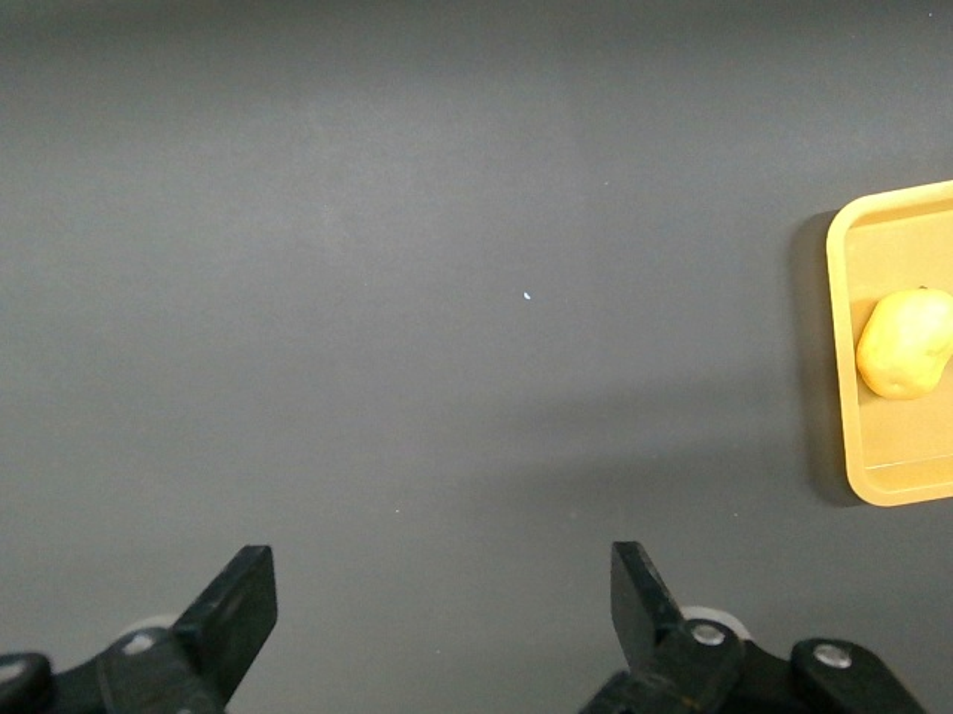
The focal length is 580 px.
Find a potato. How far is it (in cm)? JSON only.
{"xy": [904, 342], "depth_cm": 44.7}
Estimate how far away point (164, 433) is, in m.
0.514
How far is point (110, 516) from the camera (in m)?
0.525
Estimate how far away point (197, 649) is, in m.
0.113
